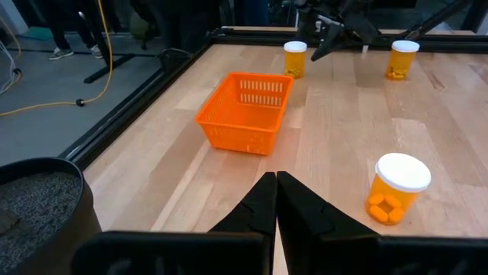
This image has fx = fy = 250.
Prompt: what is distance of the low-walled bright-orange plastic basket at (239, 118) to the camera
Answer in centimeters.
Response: 42.3 cm

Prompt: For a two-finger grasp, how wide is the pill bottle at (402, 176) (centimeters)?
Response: 4.4 cm

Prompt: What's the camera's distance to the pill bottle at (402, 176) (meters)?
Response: 0.230 m

